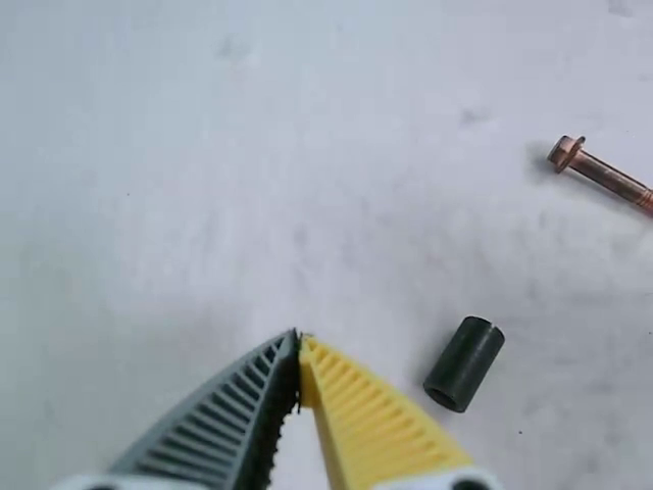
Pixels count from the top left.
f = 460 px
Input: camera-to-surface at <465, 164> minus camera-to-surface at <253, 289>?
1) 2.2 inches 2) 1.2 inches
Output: 2
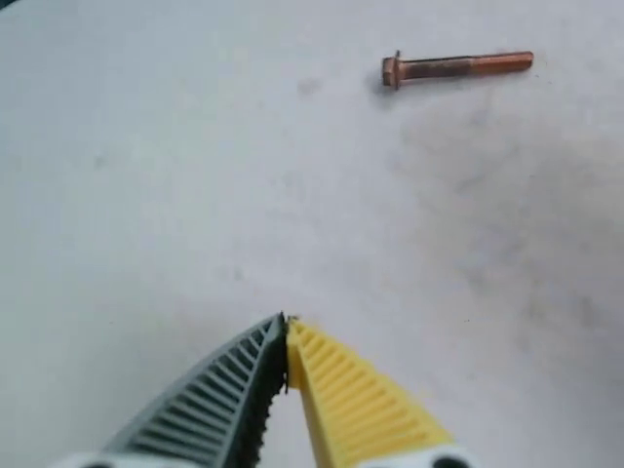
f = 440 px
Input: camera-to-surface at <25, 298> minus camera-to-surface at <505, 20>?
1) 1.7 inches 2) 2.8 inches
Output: 1
